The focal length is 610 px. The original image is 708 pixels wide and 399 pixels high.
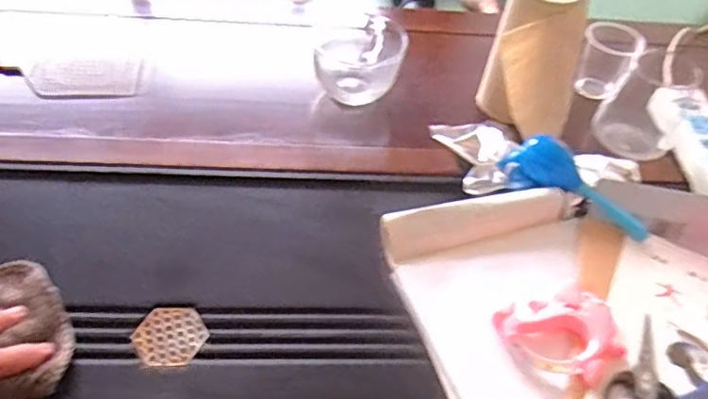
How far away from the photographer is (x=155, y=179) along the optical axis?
61.5 cm

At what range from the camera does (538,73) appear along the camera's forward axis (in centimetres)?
66.1

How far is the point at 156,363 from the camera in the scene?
1.611 ft

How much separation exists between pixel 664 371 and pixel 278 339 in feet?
1.04

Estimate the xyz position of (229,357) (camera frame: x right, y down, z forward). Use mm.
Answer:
(-102, 130, 502)

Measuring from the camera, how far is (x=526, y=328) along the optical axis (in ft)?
1.67

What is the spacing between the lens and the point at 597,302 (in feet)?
1.72

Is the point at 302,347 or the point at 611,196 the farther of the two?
the point at 611,196

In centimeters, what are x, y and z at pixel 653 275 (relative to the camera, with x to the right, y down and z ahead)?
(27.9, 7.1, 57.0)

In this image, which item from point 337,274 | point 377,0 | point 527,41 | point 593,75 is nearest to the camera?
point 337,274

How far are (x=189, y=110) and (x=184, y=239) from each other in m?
0.17

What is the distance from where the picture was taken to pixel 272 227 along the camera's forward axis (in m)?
0.58

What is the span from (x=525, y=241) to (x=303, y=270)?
0.21 meters

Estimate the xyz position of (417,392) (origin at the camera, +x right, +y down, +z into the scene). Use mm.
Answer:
(50, 154, 487)

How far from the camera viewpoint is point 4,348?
451 mm

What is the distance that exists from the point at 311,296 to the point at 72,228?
23.5 cm

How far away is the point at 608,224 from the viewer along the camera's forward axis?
606 mm

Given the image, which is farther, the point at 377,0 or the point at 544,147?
the point at 377,0

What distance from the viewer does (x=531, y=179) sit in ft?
2.05

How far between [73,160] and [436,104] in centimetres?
41.1

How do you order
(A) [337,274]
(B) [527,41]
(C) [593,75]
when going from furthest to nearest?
(C) [593,75], (B) [527,41], (A) [337,274]

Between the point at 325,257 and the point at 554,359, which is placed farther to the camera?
the point at 325,257
